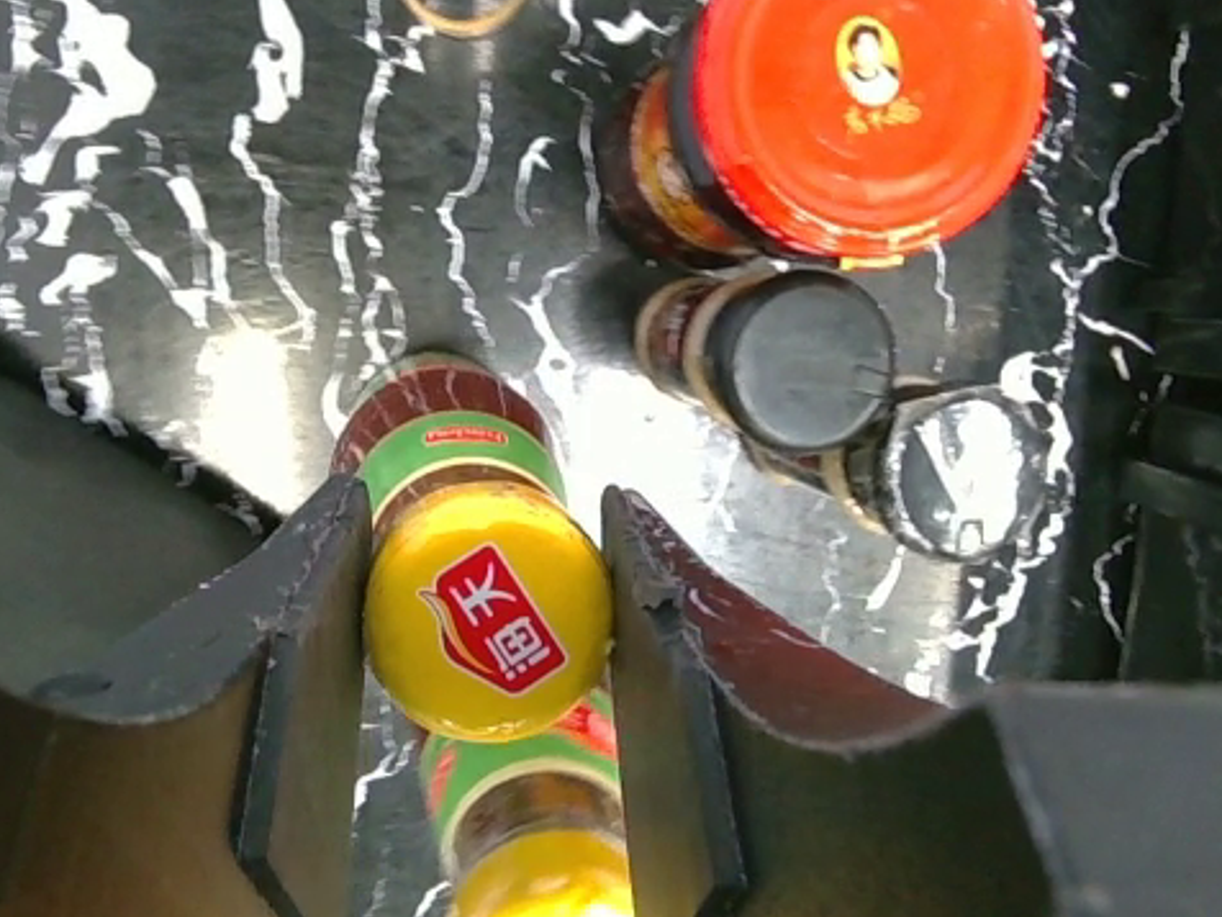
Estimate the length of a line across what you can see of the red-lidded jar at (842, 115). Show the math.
Real span ≈ 6.4 cm
Endpoints: (704, 11), (976, 217)
Span in the image = sqrt((976 - 704)^2 + (217 - 11)^2) = 341 px
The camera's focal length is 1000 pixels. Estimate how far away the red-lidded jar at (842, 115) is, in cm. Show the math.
Distance from the camera = focal length * real span / span in the image = 1000 * 6.4 / 341 = 18.8 cm
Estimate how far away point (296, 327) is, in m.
0.315
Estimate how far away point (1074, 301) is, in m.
0.328
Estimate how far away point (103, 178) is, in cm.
30.7
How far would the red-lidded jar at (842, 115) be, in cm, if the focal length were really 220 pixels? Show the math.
Distance from the camera = focal length * real span / span in the image = 220 * 6.4 / 341 = 4.1 cm
